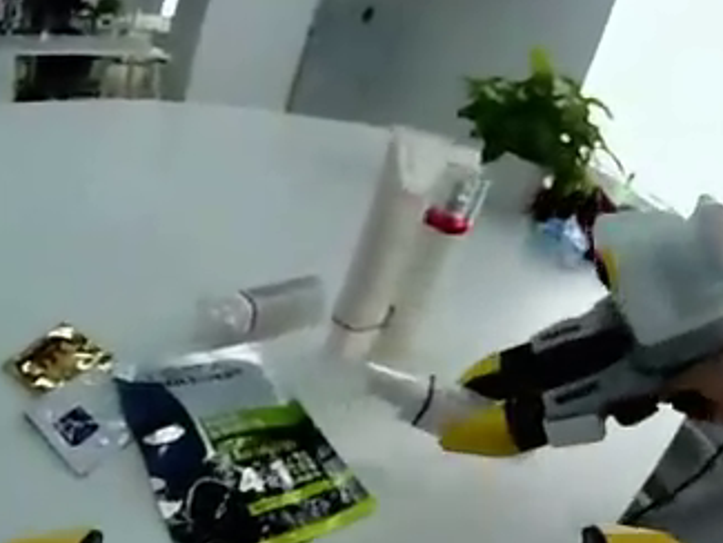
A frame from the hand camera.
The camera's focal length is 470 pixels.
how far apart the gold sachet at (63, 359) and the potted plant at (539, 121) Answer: Approximately 979 mm.
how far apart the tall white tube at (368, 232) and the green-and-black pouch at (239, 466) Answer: Approximately 178 mm.
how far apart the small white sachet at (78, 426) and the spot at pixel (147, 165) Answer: Approximately 486 mm.
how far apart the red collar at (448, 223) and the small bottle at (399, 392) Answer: Approximately 146 mm.
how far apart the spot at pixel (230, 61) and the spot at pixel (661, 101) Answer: Approximately 2388 mm.
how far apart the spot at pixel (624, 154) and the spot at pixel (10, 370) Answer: Approximately 2503 mm.
